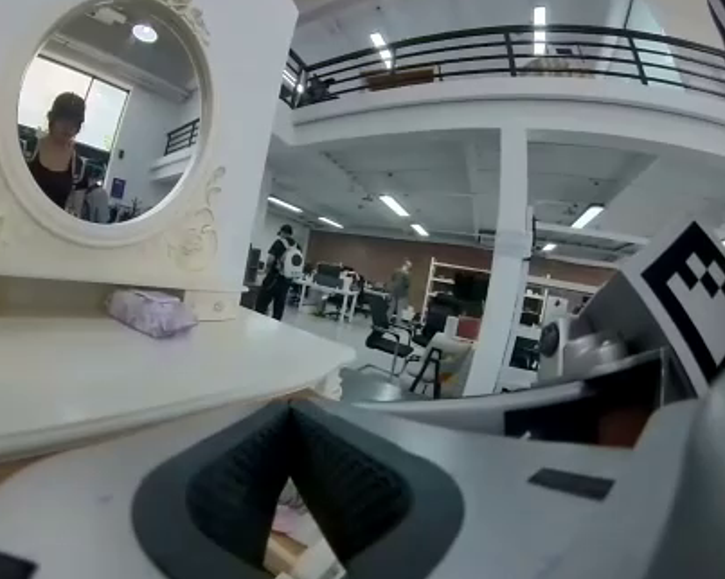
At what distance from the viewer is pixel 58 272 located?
0.265 m

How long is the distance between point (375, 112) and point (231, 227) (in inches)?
96.34

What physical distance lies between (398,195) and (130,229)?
4.697 m

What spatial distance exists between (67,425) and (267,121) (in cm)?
96.2

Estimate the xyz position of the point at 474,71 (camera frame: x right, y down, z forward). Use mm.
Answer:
(1254, -2093, 2253)

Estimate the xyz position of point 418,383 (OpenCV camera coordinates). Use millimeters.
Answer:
(568, 927, 2724)

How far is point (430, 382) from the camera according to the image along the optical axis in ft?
8.636

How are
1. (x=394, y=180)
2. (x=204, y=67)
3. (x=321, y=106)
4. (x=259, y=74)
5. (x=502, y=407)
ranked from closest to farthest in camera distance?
1. (x=502, y=407)
2. (x=204, y=67)
3. (x=259, y=74)
4. (x=321, y=106)
5. (x=394, y=180)

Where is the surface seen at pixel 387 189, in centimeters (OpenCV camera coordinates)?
(48.5, -170.9, 460.3)

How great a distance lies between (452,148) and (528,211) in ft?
4.367

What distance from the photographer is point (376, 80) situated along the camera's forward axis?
8.956ft

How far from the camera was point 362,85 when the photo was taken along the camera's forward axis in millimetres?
2852

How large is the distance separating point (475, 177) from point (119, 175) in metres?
3.845

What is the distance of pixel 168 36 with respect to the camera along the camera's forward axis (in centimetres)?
38.2

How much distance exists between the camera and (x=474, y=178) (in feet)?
11.435

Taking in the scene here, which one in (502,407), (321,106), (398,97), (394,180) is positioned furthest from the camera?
(394,180)

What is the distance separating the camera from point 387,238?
5.582 m

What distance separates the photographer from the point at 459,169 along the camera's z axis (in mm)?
3475

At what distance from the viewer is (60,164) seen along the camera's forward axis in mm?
273

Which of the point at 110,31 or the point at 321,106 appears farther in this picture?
the point at 321,106

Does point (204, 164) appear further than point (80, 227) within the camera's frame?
Yes

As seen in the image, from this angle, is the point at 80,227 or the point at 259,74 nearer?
the point at 80,227

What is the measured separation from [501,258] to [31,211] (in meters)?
2.498
